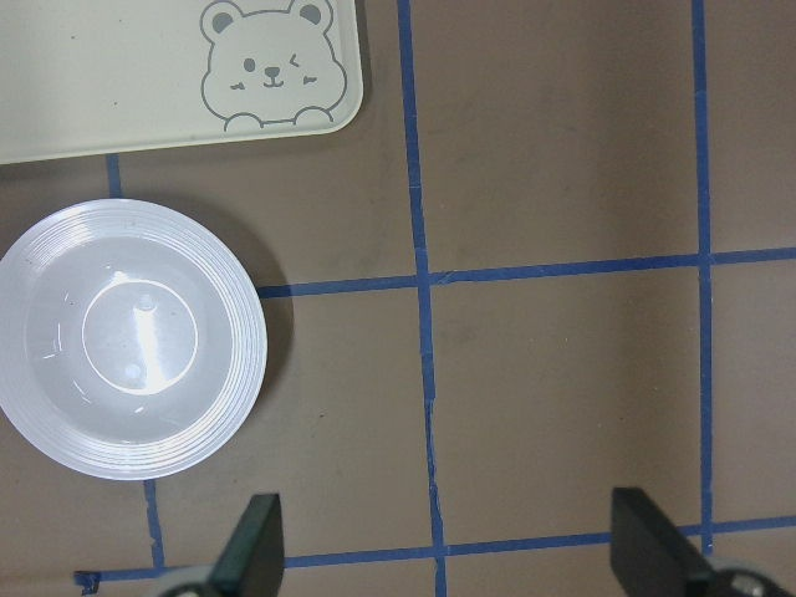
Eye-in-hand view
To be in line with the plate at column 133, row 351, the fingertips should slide 9.3 inches to the left.
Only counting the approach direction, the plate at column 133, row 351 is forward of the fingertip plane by 12.5 inches.
